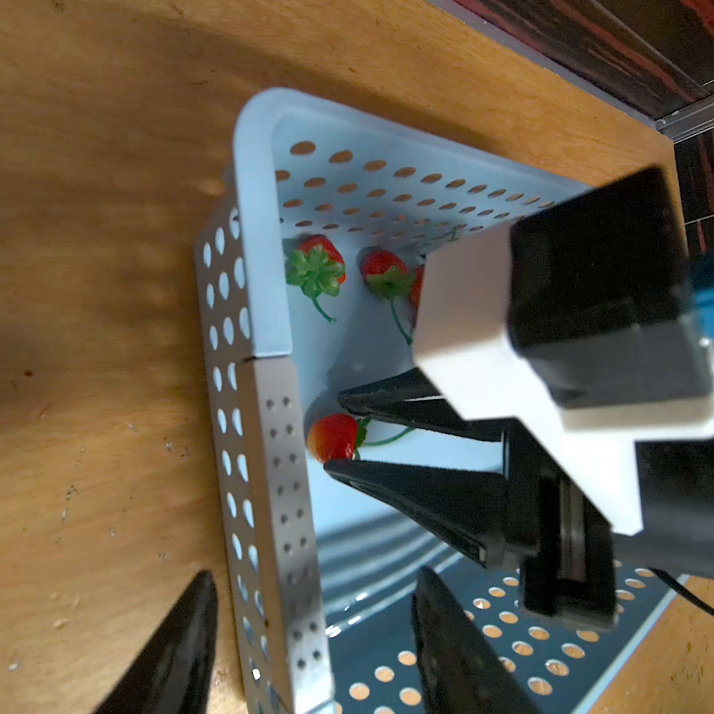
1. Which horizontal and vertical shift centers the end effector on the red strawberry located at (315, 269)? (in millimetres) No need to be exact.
Right 7 mm / up 38 mm
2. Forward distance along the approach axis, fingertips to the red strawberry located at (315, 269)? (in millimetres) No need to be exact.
124 mm
